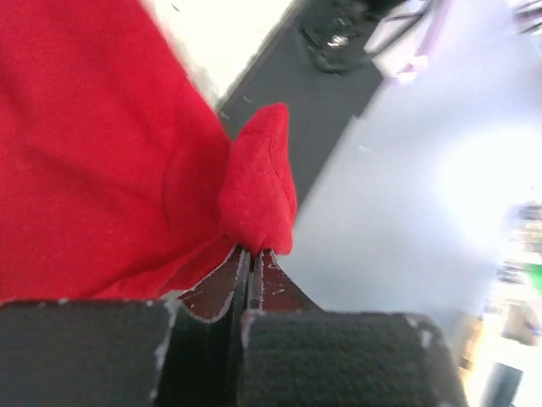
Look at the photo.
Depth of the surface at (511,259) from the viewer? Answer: The surface at (511,259) sits about 559 millimeters away.
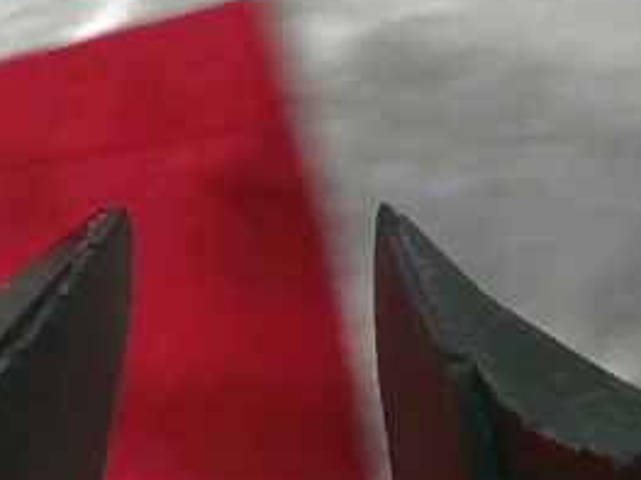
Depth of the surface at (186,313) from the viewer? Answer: The surface at (186,313) sits about 187 millimeters away.
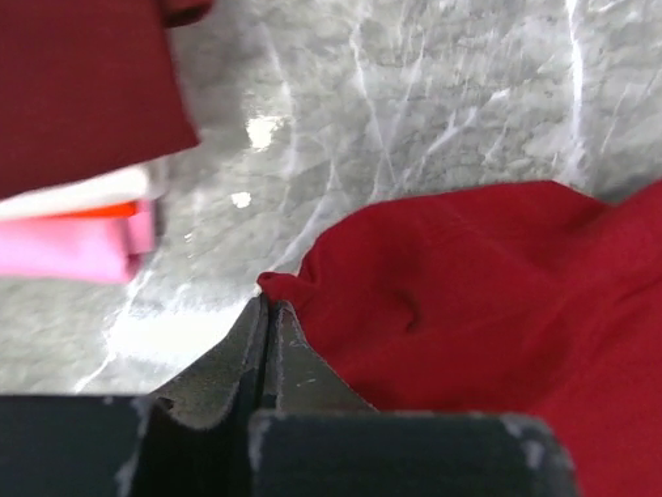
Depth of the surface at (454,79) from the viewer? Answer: The surface at (454,79) sits about 221 millimeters away.
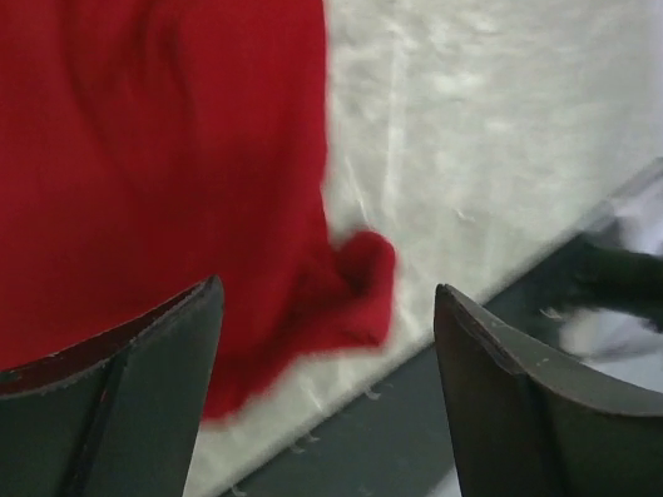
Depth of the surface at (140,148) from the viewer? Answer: The surface at (140,148) sits about 216 millimeters away.
